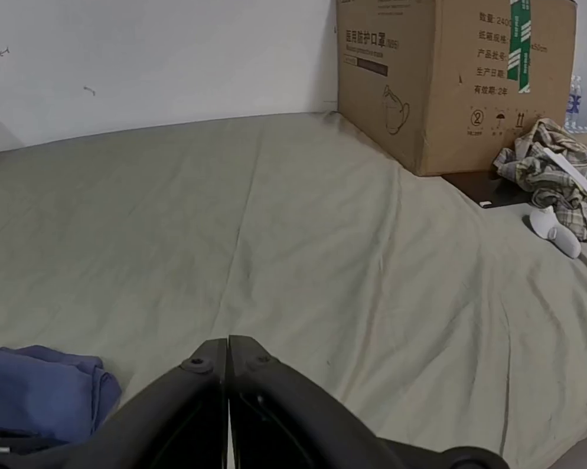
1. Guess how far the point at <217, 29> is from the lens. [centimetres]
Maybe 97.1 cm.
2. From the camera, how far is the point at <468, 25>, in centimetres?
Depth: 56.7 cm.
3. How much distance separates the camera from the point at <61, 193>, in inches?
25.9 in.
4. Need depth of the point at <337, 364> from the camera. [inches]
The point at <337, 364> sits about 14.0 in away.
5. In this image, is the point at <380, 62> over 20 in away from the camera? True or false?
true
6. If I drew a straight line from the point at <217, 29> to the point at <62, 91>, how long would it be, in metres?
Around 0.622 m.
